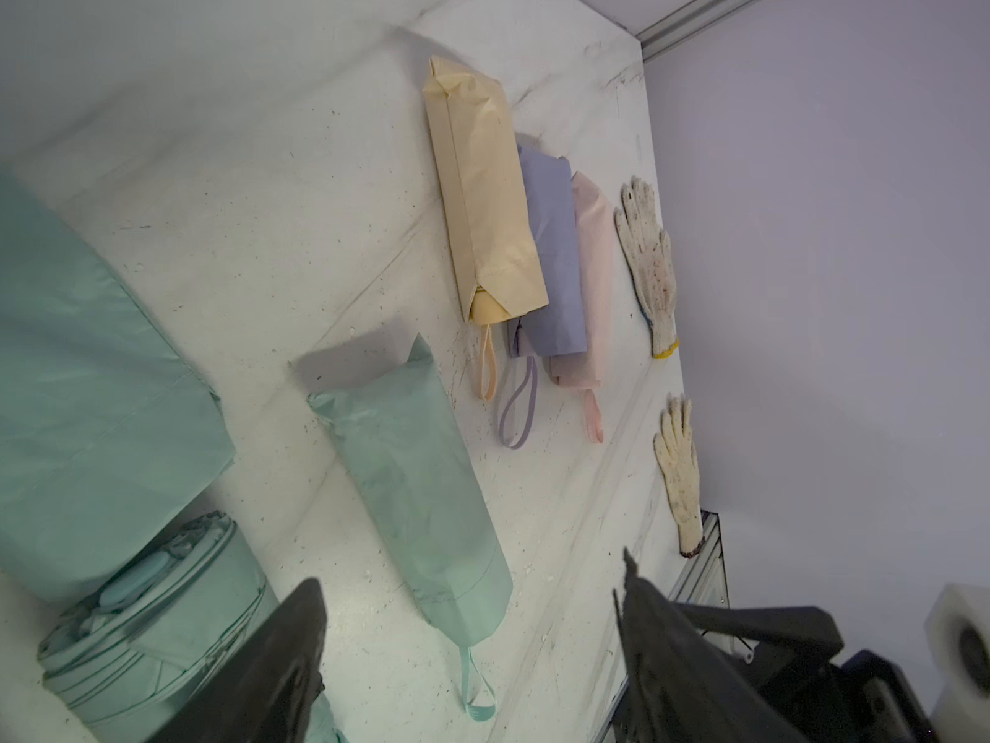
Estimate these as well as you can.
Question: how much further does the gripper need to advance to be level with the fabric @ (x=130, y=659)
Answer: It's 0.025 m.

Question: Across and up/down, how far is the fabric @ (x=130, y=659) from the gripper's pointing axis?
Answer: It's 0.123 m to the left and 0.063 m down.

